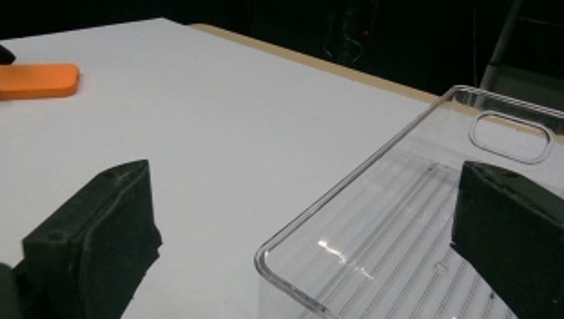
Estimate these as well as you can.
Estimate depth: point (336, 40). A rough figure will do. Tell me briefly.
Point (336, 40) lies at roughly 195 centimetres from the camera.
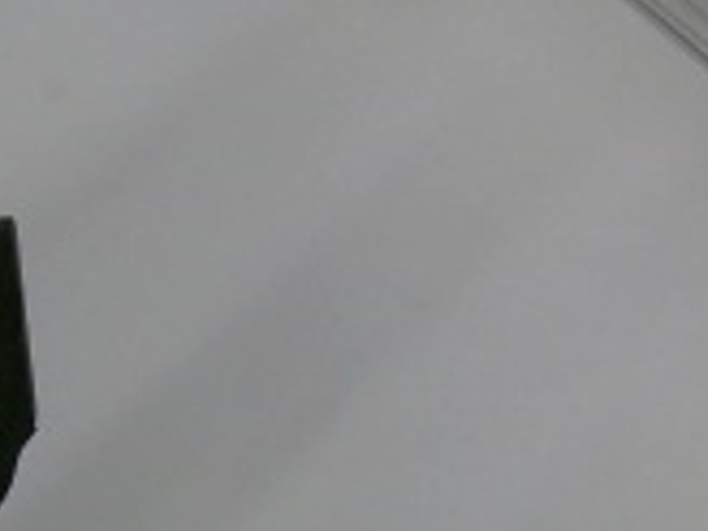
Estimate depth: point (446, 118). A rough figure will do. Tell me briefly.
Point (446, 118) lies at roughly 32 centimetres from the camera.
